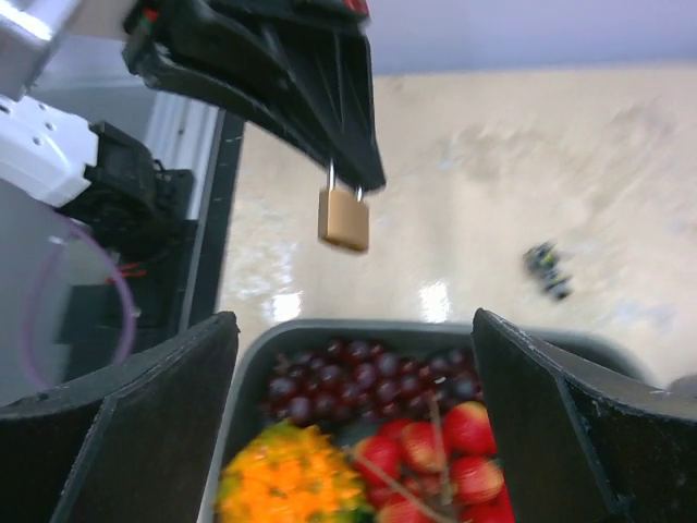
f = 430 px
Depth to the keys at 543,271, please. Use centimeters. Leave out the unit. 43.7
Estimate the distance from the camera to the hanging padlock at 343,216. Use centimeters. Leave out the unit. 21.2
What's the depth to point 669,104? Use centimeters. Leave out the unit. 53.8
